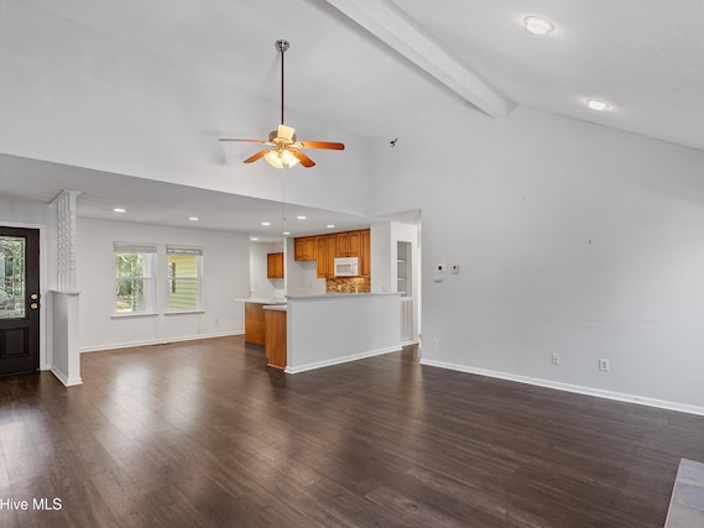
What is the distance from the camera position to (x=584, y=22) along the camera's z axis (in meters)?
2.21

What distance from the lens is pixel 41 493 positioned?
7.83 ft

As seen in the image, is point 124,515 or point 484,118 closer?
point 124,515

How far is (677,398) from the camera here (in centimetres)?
391

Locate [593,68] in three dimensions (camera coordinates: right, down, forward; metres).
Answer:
(1.62, -1.32, 2.73)

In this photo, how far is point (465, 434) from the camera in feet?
10.9

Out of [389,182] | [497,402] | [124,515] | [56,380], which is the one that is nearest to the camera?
[124,515]

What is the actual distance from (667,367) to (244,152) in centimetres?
508

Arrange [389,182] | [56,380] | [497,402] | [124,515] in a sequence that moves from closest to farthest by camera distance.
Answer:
[124,515], [497,402], [56,380], [389,182]

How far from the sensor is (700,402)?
12.4 feet

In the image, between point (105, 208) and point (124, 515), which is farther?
point (105, 208)

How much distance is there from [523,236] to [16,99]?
529 cm

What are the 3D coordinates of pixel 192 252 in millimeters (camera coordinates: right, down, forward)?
(-3298, -230, 8226)

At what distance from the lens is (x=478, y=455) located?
2.92 metres

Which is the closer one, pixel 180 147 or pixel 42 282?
pixel 180 147

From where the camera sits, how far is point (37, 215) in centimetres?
573

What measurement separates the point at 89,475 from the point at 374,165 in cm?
546

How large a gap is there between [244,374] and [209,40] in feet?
12.8

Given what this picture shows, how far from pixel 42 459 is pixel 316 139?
4664 millimetres

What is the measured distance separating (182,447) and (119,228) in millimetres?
5526

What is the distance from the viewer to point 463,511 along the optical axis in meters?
2.25

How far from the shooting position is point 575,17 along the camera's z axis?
220 cm

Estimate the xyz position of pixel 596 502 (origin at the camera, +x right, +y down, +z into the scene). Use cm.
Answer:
(142, 138, 234)
